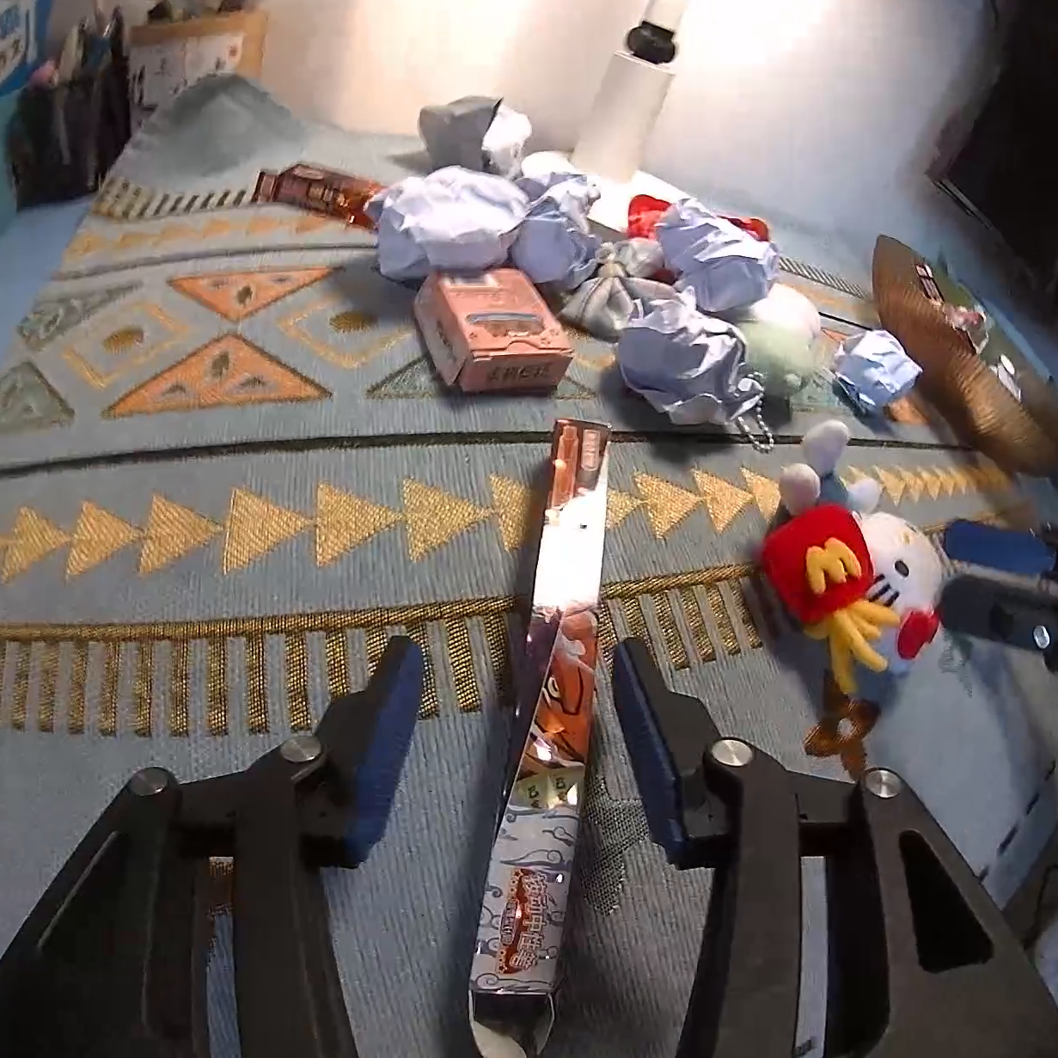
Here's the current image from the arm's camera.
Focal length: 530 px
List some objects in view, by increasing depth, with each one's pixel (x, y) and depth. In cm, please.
- Hello Kitty plush toy: [861, 580]; 14.4 cm
- small pink box: [492, 330]; 18.0 cm
- light green plush toy: [785, 359]; 21.3 cm
- grey fabric pouch: [602, 306]; 22.6 cm

